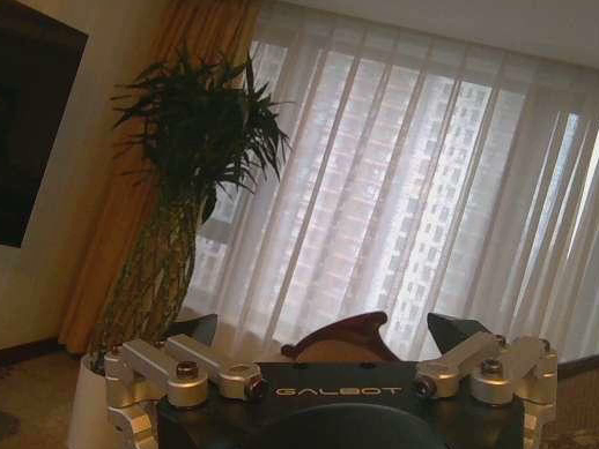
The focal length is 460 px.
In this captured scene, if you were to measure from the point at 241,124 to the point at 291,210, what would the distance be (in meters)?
0.92

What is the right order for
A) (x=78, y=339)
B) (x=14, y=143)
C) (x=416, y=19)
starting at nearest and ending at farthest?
1. (x=14, y=143)
2. (x=416, y=19)
3. (x=78, y=339)

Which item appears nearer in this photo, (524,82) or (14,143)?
(14,143)

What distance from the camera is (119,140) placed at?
258.6 centimetres

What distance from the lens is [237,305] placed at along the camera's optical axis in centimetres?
260.9

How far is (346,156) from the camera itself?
8.358 feet

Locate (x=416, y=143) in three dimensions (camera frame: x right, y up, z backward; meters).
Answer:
(0.640, 0.443, -2.479)

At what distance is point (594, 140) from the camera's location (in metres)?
2.33

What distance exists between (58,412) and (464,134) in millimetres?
2428

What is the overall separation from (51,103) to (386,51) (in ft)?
5.67

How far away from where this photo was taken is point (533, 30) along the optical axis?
1972 mm

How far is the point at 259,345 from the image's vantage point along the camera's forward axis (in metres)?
2.56

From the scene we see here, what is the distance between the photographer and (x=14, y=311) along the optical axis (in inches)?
91.33

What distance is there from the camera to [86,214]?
2582mm

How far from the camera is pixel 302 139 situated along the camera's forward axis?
2.61m

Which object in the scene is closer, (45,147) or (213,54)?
(45,147)

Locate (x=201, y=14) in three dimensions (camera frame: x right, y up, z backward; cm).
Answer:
(-56.4, 121.5, -260.1)

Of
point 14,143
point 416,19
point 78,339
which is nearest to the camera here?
point 14,143

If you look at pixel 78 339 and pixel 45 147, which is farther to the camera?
pixel 78 339

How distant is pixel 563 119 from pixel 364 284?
53.36 inches

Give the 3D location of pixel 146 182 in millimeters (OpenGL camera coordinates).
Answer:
(-865, 236, -2566)

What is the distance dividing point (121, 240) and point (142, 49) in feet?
3.60

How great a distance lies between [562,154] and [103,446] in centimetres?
254.9
